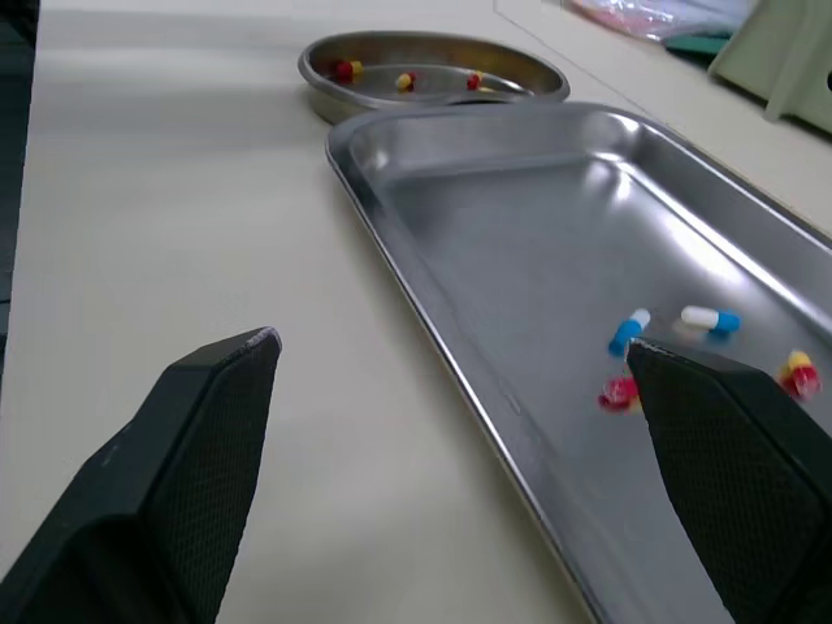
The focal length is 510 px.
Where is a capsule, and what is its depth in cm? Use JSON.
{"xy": [720, 321], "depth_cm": 20.9}
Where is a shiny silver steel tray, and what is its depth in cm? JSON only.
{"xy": [443, 59], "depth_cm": 37.1}
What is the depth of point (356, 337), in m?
0.18
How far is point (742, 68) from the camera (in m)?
0.44
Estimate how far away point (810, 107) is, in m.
0.40
